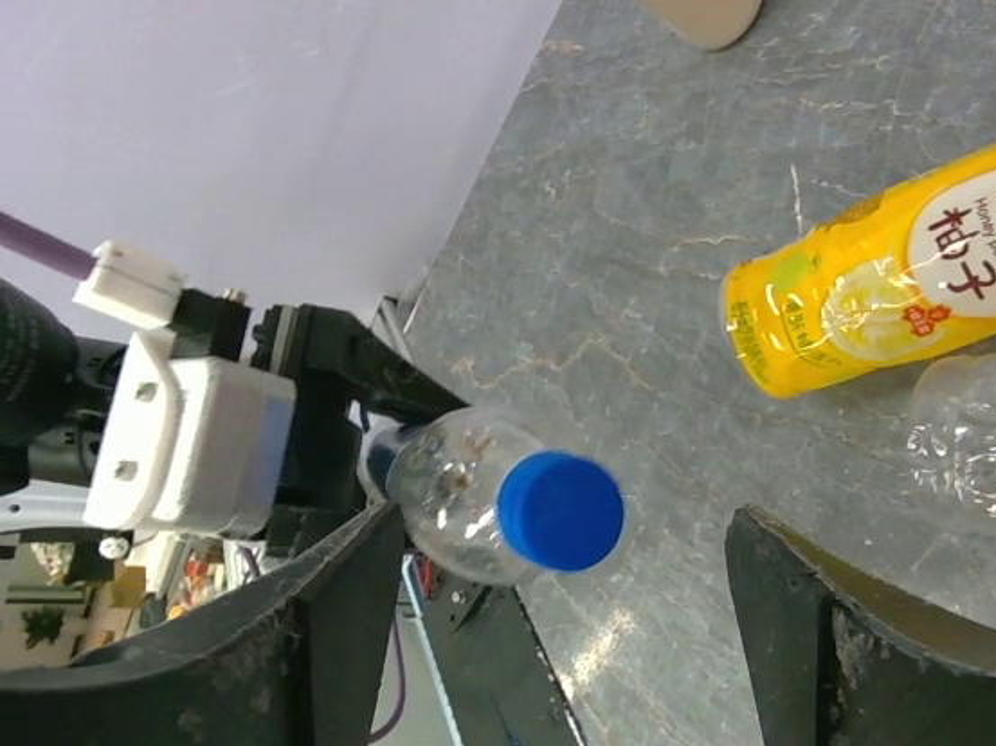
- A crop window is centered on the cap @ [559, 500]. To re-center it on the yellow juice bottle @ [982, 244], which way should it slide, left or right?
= right
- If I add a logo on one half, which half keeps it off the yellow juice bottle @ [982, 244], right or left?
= left
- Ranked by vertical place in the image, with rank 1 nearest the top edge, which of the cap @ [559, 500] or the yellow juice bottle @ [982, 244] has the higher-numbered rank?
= the cap
